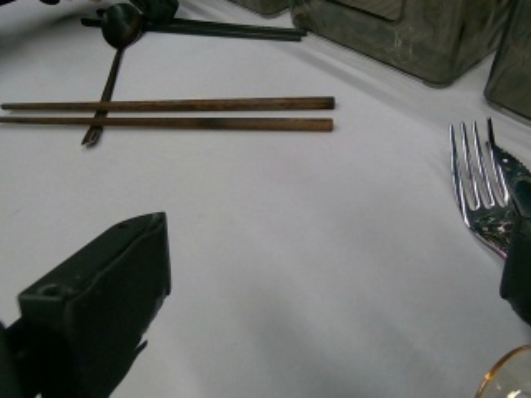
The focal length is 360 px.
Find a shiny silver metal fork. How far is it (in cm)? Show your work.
Pixel: (485, 203)
Opposite edges: (457, 197), (505, 183)
Apparent span = √((505 - 457)² + (197 - 183)²) = 50 px
Actual span ≈ 2.3 cm
Depth = focal length · actual span / apparent span = 360 · 2.3 / 50 = 16.6 cm
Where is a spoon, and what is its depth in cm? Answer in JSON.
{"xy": [121, 24], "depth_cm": 31.8}
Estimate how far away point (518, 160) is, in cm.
17.5
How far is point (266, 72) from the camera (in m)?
0.258
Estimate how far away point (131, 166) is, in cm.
21.6
